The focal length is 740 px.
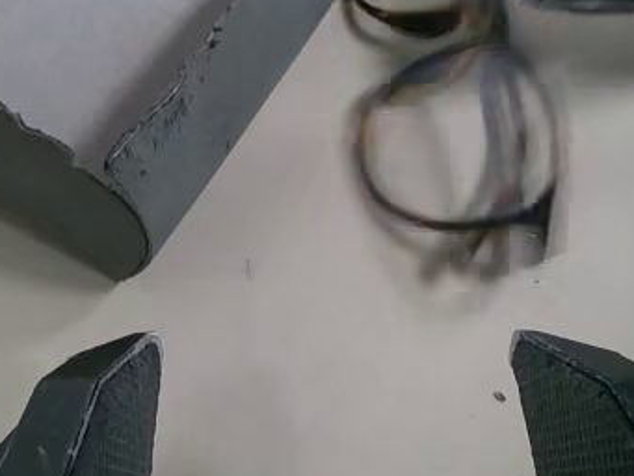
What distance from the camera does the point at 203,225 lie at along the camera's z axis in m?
0.181

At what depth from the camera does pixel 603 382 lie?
0.079 meters

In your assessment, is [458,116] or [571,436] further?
[458,116]

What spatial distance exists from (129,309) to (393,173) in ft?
0.282

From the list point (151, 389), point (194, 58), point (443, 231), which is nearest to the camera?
point (151, 389)

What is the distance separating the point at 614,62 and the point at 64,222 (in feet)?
0.642

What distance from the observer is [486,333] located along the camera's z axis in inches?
7.41

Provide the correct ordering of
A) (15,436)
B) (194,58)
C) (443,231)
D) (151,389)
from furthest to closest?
(443,231) → (194,58) → (151,389) → (15,436)

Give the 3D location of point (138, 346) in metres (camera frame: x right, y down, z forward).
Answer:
(-0.023, 0.014, 0.093)

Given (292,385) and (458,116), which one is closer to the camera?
(292,385)

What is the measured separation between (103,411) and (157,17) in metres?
0.147

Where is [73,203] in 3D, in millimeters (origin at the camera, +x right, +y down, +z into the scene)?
(-48, -7, 142)

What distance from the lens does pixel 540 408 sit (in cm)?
9.8

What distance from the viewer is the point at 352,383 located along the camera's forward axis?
0.551 ft

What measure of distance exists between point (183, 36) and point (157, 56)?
0.035 feet

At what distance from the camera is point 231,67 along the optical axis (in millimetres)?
164

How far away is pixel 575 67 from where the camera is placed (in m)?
0.252

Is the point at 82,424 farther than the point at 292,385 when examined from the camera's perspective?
No

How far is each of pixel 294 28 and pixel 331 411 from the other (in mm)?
99

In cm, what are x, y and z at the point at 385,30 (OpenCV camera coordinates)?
(2.1, -6.5, 23.7)

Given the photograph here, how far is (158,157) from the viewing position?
139mm

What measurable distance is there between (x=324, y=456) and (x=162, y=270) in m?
0.056

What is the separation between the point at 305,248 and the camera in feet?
0.612
